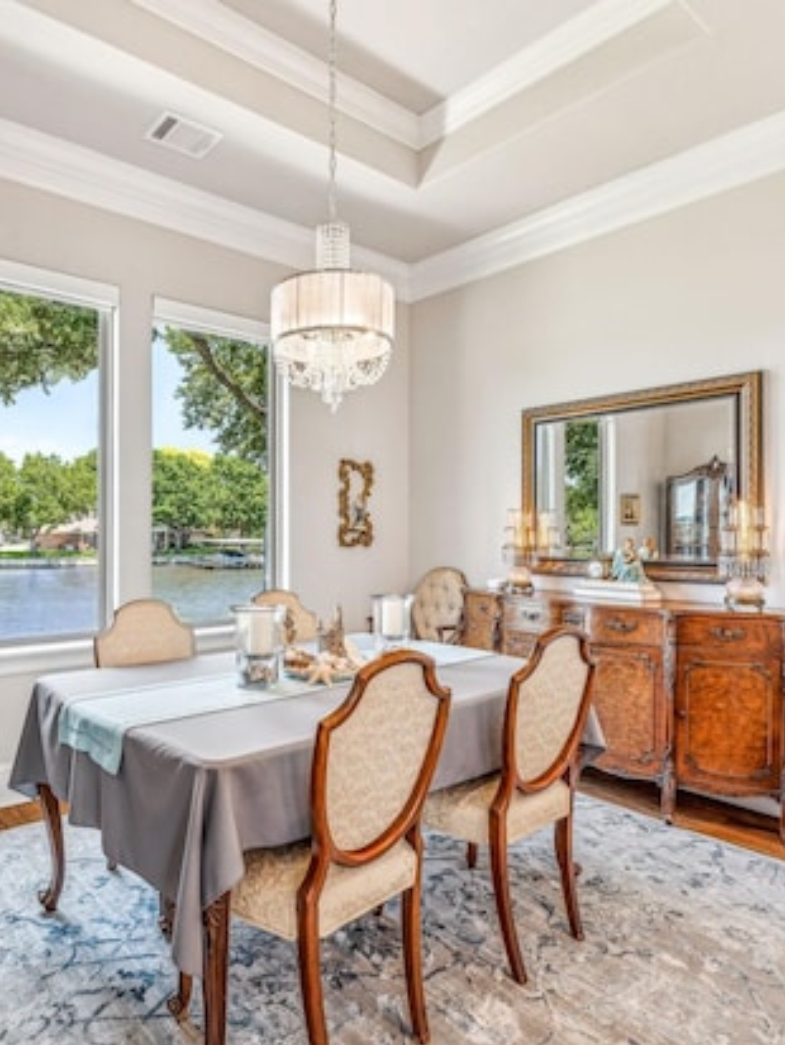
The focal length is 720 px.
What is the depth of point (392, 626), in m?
2.871
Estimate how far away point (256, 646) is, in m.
2.432
